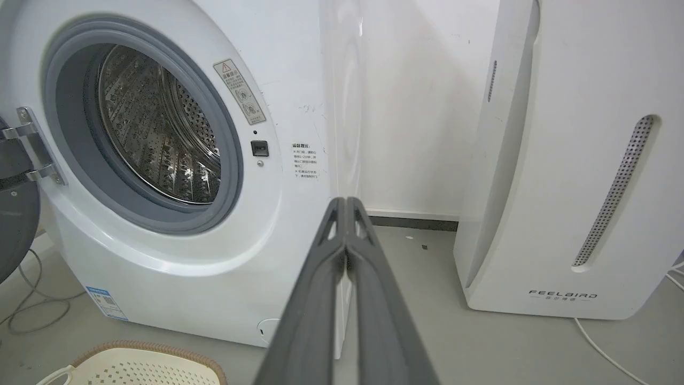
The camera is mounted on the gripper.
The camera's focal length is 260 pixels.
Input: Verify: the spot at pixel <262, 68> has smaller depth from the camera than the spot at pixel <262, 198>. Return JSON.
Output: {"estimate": true}
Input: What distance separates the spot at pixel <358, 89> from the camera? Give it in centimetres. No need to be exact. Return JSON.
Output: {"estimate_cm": 65}
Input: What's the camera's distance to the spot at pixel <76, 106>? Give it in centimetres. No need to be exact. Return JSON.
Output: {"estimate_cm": 42}
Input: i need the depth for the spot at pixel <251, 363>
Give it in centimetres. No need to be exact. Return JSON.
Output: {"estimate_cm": 56}
